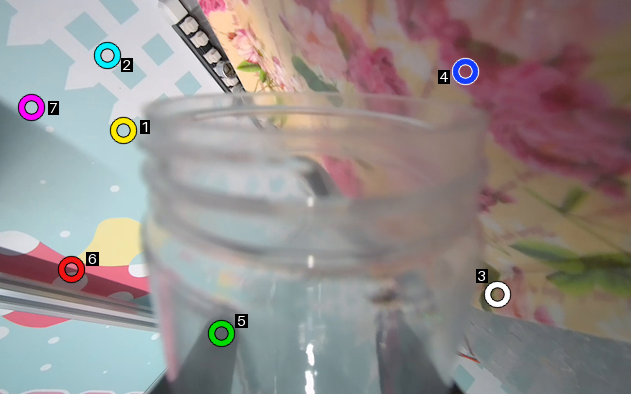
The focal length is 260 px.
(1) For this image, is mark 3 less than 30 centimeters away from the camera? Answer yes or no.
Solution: Yes
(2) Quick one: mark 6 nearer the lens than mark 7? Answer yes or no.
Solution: No
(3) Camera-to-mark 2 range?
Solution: 32.4 centimeters
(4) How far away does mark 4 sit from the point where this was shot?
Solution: 6.3 centimeters
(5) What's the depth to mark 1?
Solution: 38.0 centimeters
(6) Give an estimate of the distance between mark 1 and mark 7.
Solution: 9.7 centimeters
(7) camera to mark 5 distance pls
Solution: 8.1 centimeters
